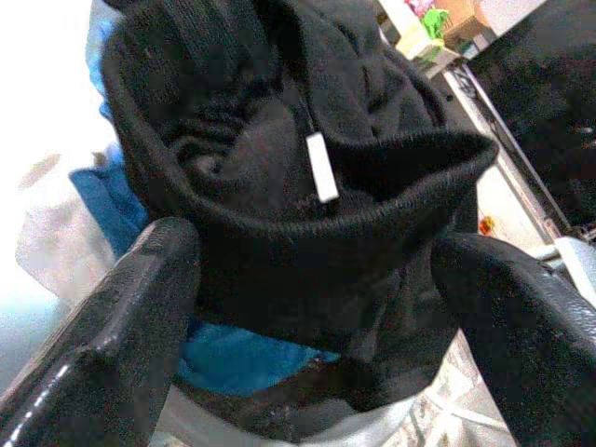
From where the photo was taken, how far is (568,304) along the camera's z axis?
2.46 inches

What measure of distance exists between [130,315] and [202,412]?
19.3cm

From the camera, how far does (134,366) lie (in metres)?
0.062

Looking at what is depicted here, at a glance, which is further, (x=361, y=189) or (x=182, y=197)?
(x=361, y=189)

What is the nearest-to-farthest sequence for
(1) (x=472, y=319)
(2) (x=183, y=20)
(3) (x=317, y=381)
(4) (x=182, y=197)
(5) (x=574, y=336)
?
(5) (x=574, y=336)
(1) (x=472, y=319)
(4) (x=182, y=197)
(2) (x=183, y=20)
(3) (x=317, y=381)

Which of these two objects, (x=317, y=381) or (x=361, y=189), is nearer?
(x=361, y=189)

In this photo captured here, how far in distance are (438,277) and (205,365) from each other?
0.569 feet

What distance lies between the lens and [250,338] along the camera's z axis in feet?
0.770

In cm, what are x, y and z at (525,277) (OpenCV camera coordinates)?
(4.2, 1.0, 7.0)

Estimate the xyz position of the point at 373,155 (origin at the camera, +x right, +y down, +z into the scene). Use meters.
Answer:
(0.034, -0.031, 0.174)

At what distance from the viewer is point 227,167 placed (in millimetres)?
162

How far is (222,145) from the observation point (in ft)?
0.599

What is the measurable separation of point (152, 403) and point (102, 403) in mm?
16

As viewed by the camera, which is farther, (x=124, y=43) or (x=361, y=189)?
(x=361, y=189)

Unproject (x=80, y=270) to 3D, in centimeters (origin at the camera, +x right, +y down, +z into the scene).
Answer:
(-10.2, 2.2, 17.4)

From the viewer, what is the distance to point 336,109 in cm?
18.0

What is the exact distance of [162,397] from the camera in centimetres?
7.6

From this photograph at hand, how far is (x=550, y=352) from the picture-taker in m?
0.061

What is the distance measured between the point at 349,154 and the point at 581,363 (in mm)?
132

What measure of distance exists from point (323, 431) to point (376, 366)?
0.206 ft

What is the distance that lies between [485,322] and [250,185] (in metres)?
0.105

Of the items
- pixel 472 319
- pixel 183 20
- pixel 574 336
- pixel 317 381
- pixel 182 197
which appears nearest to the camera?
pixel 574 336

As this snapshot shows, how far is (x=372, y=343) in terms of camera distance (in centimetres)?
22.0
